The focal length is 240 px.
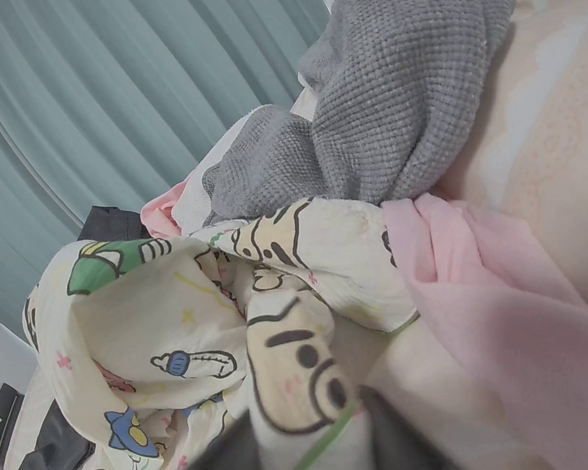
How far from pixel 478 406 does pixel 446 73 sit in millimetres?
117

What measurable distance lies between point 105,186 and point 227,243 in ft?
4.690

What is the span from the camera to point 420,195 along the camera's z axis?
0.103 m

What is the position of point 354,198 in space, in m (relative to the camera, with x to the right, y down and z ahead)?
(0.028, -0.018, 0.113)

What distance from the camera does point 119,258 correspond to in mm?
84

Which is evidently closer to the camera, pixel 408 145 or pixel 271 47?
pixel 408 145

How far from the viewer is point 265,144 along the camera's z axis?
148 mm

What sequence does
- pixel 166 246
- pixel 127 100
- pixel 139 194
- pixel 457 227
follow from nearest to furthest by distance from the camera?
pixel 457 227 → pixel 166 246 → pixel 127 100 → pixel 139 194

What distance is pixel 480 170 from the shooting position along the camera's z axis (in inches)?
3.28

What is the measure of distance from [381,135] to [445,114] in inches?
1.09

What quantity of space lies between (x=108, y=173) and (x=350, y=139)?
1430 mm

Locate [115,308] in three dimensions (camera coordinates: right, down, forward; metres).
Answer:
(-0.071, 0.027, 0.081)

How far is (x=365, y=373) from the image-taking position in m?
0.087

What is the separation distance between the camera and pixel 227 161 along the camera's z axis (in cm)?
18.7

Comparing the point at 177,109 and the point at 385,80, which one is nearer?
the point at 385,80

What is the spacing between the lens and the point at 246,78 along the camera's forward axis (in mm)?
1062

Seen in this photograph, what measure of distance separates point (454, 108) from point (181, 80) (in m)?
1.267

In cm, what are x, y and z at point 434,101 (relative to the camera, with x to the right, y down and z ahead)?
(5.4, -5.5, 8.2)

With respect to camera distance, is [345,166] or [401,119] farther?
[345,166]

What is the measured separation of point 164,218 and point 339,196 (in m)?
0.222

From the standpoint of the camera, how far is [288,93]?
45.65 inches

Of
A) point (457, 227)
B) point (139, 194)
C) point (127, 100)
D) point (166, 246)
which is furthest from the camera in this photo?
point (139, 194)

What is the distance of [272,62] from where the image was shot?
42.17 inches
